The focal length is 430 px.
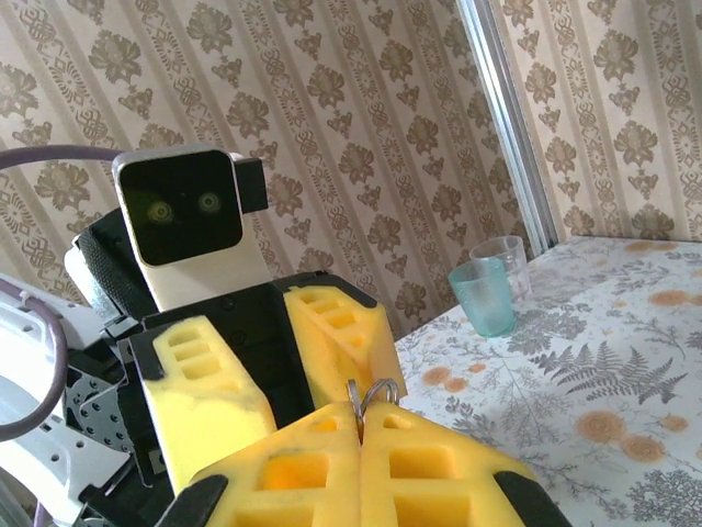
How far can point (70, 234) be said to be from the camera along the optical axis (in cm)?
57.9

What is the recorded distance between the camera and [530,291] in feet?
2.25

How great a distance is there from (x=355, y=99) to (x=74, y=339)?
1.942ft

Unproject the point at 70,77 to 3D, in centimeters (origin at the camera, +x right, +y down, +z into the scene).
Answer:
(-39.0, -25.5, 58.3)

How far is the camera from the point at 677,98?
0.58 m

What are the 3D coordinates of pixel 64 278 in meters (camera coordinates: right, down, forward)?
(-0.398, 0.021, 0.582)

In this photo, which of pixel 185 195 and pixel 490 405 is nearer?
pixel 185 195

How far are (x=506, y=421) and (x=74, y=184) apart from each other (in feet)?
2.02

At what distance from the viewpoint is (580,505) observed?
33.2 centimetres

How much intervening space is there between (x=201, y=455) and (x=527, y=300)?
63.8cm

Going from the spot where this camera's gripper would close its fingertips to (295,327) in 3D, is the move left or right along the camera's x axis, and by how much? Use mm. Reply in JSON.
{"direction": "left", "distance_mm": 23}

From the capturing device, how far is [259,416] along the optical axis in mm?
104

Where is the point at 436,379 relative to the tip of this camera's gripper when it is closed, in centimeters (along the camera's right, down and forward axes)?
(10.8, 11.9, 47.6)

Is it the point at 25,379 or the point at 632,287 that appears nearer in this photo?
the point at 25,379

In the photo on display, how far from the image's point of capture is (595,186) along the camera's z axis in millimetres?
752

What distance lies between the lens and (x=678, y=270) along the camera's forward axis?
0.58 metres

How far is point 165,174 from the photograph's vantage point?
0.514 ft

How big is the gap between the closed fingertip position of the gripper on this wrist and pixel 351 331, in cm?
4.5

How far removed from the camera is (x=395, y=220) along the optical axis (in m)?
0.79

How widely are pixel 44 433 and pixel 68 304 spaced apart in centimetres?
10.6

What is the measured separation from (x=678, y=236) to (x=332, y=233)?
548 millimetres

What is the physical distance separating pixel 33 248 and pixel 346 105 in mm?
510

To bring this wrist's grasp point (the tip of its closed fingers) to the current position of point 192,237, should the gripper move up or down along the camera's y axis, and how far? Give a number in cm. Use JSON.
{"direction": "up", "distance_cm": 4.6}

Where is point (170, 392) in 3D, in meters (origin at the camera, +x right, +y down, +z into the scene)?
(-0.048, 0.034, 0.111)

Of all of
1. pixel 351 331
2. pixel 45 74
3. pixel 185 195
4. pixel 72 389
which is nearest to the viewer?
pixel 351 331

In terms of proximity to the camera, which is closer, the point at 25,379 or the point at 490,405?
the point at 25,379

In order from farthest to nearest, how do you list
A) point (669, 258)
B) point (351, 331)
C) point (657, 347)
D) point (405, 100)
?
point (405, 100) > point (669, 258) > point (657, 347) > point (351, 331)
